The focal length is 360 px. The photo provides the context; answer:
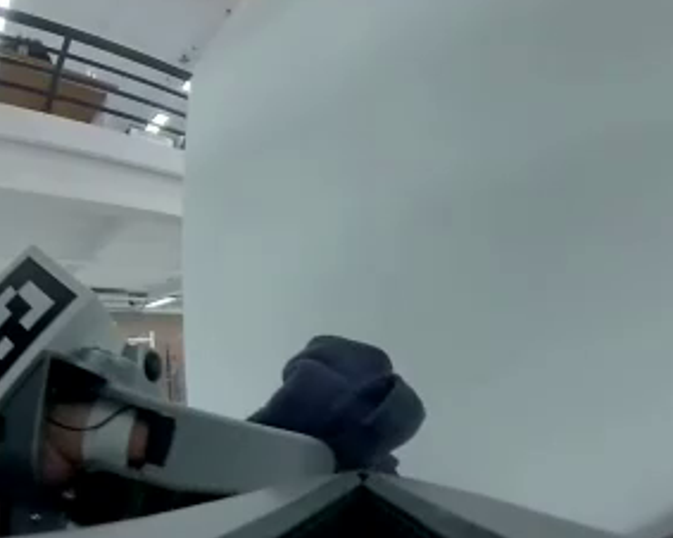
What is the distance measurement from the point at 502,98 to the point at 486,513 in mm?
348

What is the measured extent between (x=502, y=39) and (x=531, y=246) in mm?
215

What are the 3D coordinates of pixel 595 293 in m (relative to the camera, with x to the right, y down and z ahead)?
(0.204, 0.016, 0.242)

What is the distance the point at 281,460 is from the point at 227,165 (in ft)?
1.868

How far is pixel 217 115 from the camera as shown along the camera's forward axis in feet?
2.160

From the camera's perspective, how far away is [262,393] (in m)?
0.506

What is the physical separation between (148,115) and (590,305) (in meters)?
3.473

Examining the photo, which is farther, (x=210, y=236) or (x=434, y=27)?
(x=210, y=236)

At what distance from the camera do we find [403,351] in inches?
14.01

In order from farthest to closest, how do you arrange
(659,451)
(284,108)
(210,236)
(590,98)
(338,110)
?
(210,236) → (284,108) → (338,110) → (590,98) → (659,451)

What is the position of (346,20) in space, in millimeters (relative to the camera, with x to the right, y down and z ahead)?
(7, -346, 457)

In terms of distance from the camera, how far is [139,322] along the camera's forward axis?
19.172ft

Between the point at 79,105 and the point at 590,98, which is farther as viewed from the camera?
the point at 79,105

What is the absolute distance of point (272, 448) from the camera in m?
0.132

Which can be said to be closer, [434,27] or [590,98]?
[590,98]

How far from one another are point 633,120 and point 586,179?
66mm

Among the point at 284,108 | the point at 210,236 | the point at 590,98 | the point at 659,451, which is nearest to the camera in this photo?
the point at 659,451

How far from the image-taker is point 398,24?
397 millimetres

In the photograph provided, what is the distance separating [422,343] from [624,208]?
0.219 metres

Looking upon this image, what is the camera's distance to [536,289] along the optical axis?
275 mm

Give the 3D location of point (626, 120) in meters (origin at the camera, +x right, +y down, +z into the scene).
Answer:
(0.233, -0.130, 0.234)

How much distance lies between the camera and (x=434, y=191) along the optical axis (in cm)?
34.9

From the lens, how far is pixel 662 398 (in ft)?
0.638
